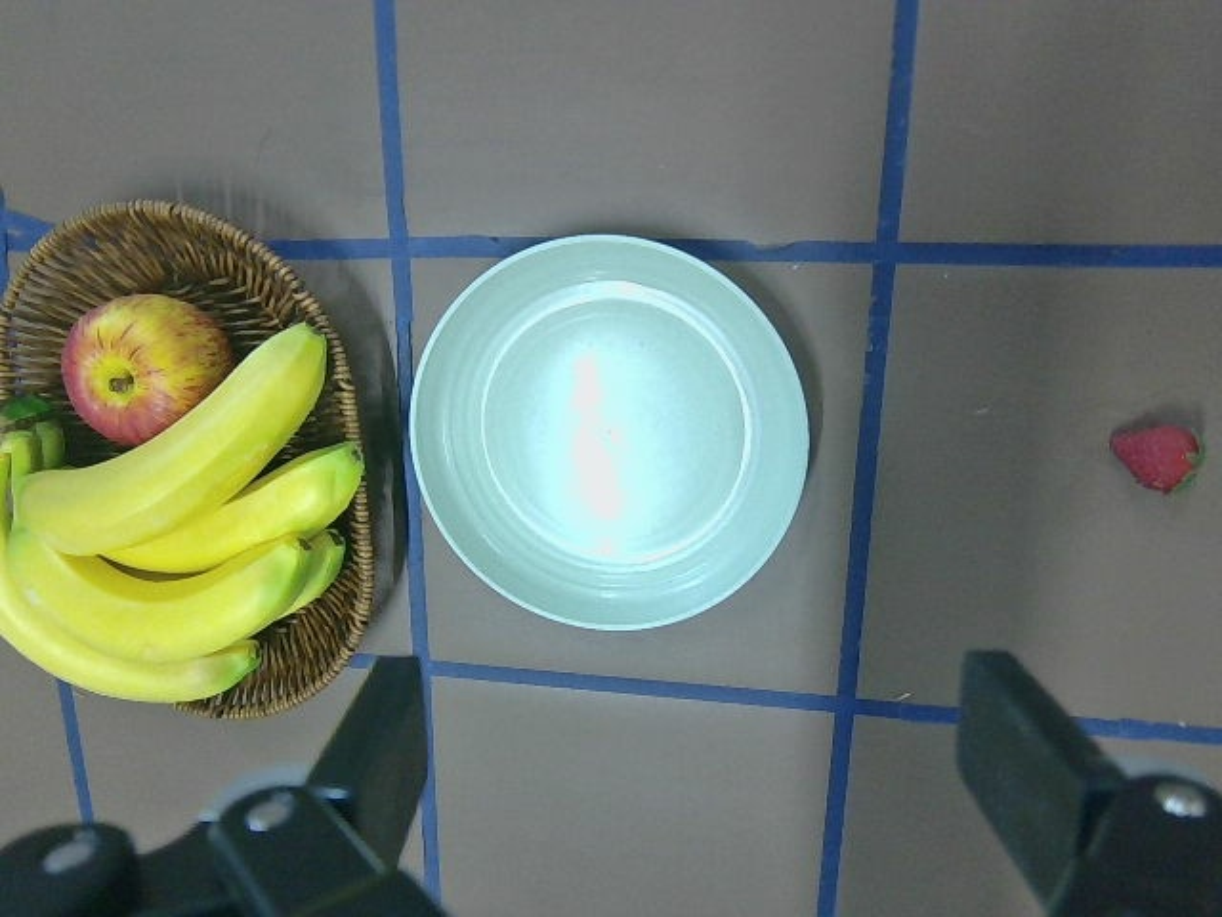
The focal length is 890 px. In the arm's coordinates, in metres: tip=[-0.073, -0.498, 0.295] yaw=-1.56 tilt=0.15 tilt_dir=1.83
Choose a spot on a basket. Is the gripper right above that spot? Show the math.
Basket: at (138, 247)
Going straight down, the gripper lands at: (747, 395)
Gap right in the picture ≈ -0.305 m
Gap up in the picture ≈ 0.075 m
Picture right, in the arm's axes = (cos(yaw), sin(yaw)) = (cos(-1.56), sin(-1.56)) = (0.011, -1.000)
Picture up, in the arm's axes = (-sin(yaw), cos(yaw)) = (1.000, 0.011)
Move = gap right · picture right + gap up · picture up = -0.305 · (0.011, -1.000) + 0.075 · (1.000, 0.011) = (0.072, 0.306) m
New position = tip + move = (-0.073, -0.498) + (0.072, 0.306) = (-0.001, -0.192) m
Length of the move = √(0.072² + 0.306²) = 0.314 m
Lined up (within 0.02 m)? 0.314 ≥ 0.02, so no
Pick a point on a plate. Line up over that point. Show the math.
Plate: at (608, 428)
Going straight down, the gripper lands at: (747, 395)
Gap right in the picture ≈ -0.070 m
Gap up in the picture ≈ -0.019 m
Picture right, in the arm's axes = (cos(yaw), sin(yaw)) = (cos(-1.56), sin(-1.56)) = (0.011, -1.000)
Picture up, in the arm's axes = (-sin(yaw), cos(yaw)) = (1.000, 0.011)
Move = gap right · picture right + gap up · picture up = -0.070 · (0.011, -1.000) + (-0.019) · (1.000, 0.011) = (-0.020, 0.070) m
New position = tip + move = (-0.073, -0.498) + (-0.020, 0.070) = (-0.093, -0.428) m
Length of the move = √((-0.020)² + 0.070²) = 0.073 m
Lined up to begin with (within 0.02 m)? 0.073 ≥ 0.02, so no
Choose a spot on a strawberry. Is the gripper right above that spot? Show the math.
Strawberry: at (1165, 453)
Going straight down, the gripper lands at: (747, 395)
Gap right in the picture ≈ 0.184 m
Gap up in the picture ≈ -0.023 m
Picture right, in the arm's axes = (cos(yaw), sin(yaw)) = (cos(-1.56), sin(-1.56)) = (0.011, -1.000)
Picture up, in the arm's axes = (-sin(yaw), cos(yaw)) = (1.000, 0.011)
Move = gap right · picture right + gap up · picture up = 0.184 · (0.011, -1.000) + (-0.023) · (1.000, 0.011) = (-0.021, -0.184) m
New position = tip + move = (-0.073, -0.498) + (-0.021, -0.184) = (-0.094, -0.682) m
Length of the move = √((-0.021)² + (-0.184)²) = 0.185 m
Lined up (within 0.02 m)? 0.185 ≥ 0.02, so no
